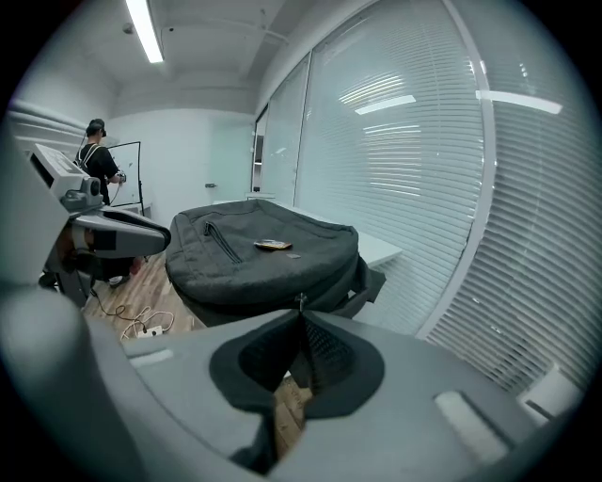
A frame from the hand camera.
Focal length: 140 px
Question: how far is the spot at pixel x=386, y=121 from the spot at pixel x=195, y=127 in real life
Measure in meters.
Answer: 3.17 metres

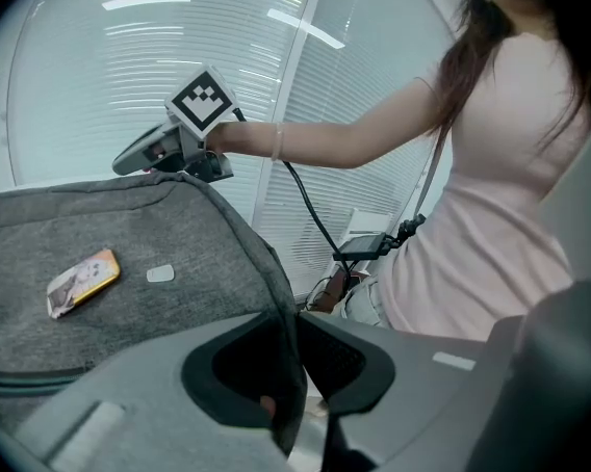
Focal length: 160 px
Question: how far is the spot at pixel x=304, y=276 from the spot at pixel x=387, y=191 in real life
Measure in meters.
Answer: 0.79 metres

